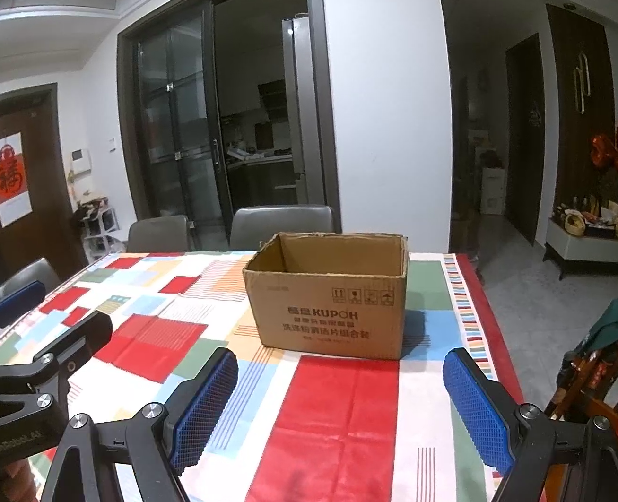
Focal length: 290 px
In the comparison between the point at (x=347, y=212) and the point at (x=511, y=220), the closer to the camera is the point at (x=347, y=212).
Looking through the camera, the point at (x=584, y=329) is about 1.14 m away.
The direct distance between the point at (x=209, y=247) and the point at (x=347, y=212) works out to 1.08 m.
